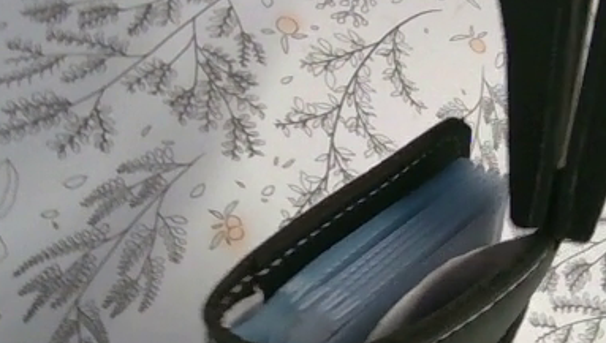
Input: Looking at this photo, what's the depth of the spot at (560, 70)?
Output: 4.0 in
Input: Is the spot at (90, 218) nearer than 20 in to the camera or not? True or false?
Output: true
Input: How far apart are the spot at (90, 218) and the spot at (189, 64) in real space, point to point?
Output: 2.8 in
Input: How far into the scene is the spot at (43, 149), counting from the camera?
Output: 8.8 in
